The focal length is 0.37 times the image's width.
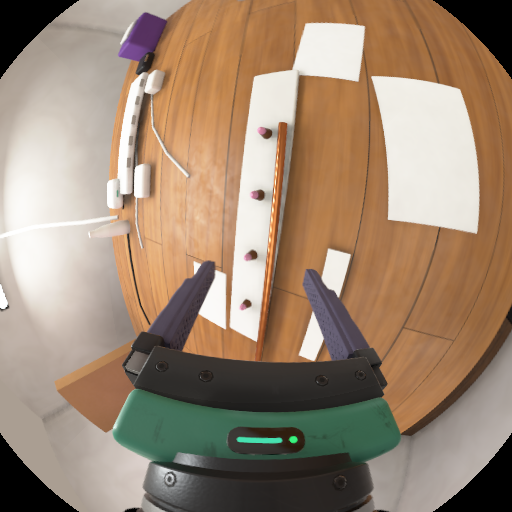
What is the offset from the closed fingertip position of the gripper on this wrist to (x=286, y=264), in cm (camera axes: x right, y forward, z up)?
(5.5, 19.1, -0.1)

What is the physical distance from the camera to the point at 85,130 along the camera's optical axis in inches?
30.50

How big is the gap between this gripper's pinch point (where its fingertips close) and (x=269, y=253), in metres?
0.176

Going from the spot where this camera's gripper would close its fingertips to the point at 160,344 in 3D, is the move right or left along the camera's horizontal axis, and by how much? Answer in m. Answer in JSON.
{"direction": "left", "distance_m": 0.044}

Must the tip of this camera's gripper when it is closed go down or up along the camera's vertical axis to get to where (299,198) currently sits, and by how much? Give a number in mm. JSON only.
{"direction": "up", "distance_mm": 116}

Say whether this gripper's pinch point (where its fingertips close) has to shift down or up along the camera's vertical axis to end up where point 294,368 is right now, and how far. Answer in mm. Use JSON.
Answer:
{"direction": "down", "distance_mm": 22}

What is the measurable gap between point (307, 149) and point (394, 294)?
292 mm

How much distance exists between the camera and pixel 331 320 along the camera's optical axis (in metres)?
0.097

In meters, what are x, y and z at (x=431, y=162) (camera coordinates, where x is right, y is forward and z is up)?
(0.269, 0.171, 0.143)

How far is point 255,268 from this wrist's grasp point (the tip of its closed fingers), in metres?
0.219

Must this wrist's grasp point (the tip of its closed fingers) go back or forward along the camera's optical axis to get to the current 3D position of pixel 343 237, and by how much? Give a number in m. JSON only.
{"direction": "forward", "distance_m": 0.120}

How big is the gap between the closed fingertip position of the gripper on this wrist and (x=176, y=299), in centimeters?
8.3

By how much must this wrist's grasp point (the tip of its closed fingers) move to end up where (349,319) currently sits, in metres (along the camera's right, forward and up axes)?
(0.051, -0.072, -0.021)

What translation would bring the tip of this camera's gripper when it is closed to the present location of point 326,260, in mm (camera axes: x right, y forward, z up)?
(117, 137, 8)

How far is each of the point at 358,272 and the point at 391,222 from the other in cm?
10.2

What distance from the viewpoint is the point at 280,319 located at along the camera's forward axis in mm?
399

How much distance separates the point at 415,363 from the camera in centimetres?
24.5

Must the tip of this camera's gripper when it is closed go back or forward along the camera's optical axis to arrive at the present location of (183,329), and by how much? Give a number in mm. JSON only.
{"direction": "back", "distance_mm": 81}

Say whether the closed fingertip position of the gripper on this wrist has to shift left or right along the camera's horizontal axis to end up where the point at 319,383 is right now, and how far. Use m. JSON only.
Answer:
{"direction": "right", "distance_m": 0.017}

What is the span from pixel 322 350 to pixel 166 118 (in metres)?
0.785
